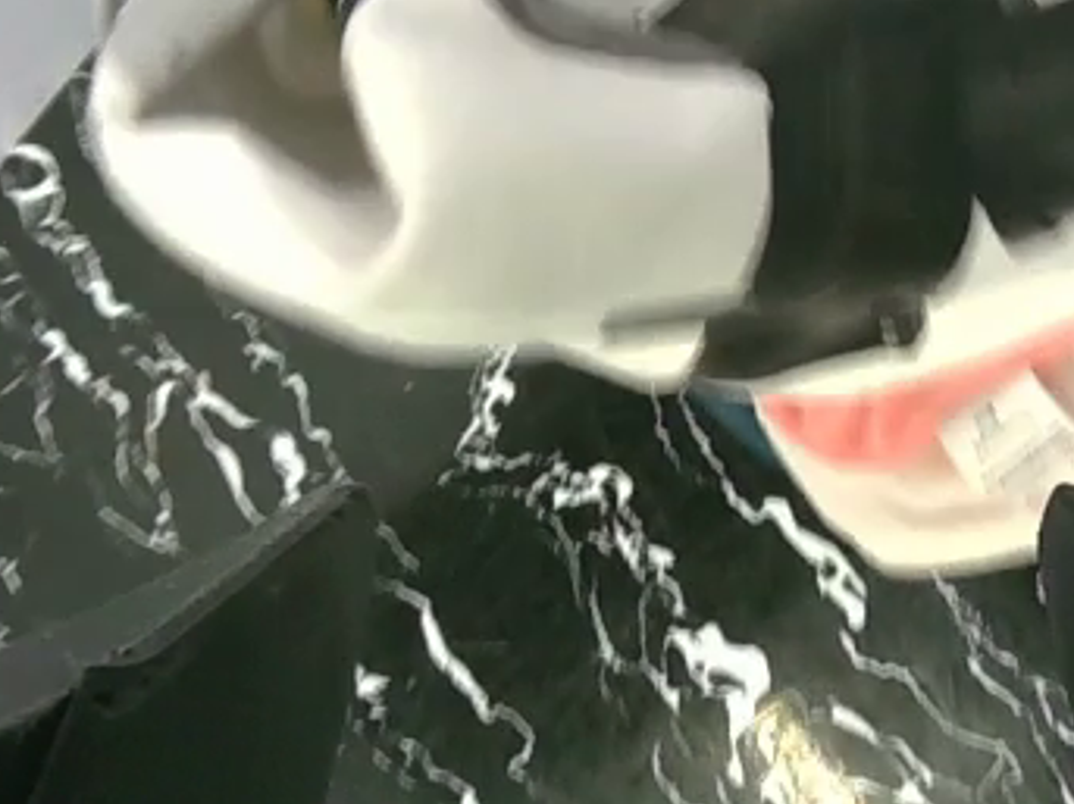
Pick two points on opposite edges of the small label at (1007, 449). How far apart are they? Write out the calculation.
Physical size ≈ 2.5 cm
Endpoints: (966, 477), (1065, 411)
Apparent size = √((1065 − 966)² + (477 − 411)²) = 119 px
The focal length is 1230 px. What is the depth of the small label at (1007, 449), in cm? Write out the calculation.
Depth = focal length × physical size / apparent size = 1230 × 2.5 / 119 = 25.8 cm
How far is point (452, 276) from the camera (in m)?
0.174
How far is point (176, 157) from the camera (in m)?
0.174
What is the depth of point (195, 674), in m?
0.100
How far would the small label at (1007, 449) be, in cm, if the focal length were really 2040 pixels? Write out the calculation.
Depth = focal length × physical size / apparent size = 2040 × 2.5 / 119 = 42.9 cm
